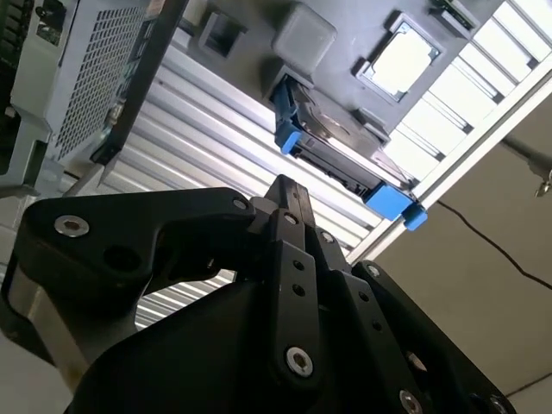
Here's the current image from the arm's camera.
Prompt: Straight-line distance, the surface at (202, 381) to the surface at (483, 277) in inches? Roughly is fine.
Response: 76 in.

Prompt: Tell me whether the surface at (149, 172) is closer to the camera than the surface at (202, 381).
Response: No.

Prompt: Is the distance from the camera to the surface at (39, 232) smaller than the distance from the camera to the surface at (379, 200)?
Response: Yes.

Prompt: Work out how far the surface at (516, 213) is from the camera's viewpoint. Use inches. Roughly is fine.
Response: 57 in.

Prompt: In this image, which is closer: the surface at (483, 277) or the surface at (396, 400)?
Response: The surface at (396, 400).

